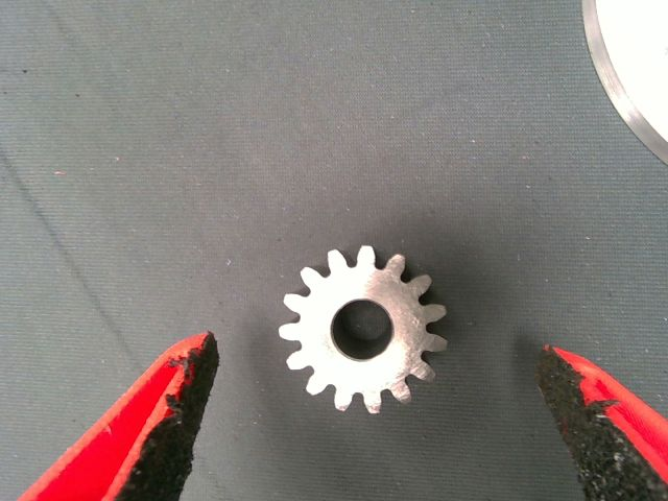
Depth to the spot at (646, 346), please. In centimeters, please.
approximately 11.7 cm
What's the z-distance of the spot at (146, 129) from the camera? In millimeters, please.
approximately 130 mm
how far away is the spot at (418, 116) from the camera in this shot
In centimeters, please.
approximately 12.3 cm
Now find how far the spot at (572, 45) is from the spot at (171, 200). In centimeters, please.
approximately 13.1 cm
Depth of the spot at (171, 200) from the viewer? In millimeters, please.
approximately 129 mm
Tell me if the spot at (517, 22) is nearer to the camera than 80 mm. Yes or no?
no
